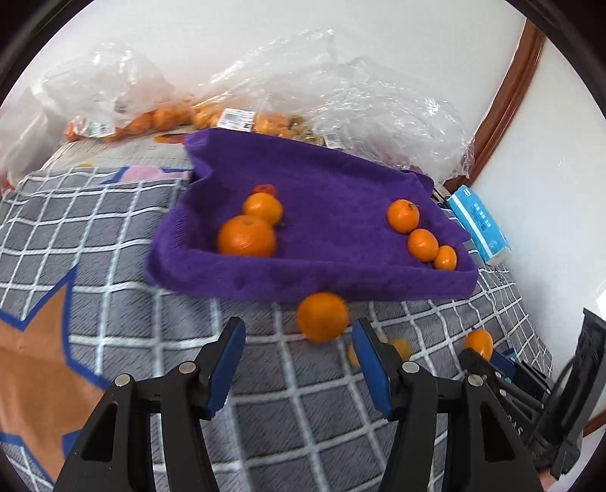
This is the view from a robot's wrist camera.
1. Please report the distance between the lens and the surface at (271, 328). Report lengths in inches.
6.0 inches
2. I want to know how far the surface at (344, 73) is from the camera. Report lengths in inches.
12.4 inches
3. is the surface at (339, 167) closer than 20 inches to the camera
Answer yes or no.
Yes
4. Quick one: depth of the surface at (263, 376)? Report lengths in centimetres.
12.9 centimetres
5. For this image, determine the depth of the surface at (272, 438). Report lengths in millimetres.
103 millimetres
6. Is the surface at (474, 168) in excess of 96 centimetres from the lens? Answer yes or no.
No
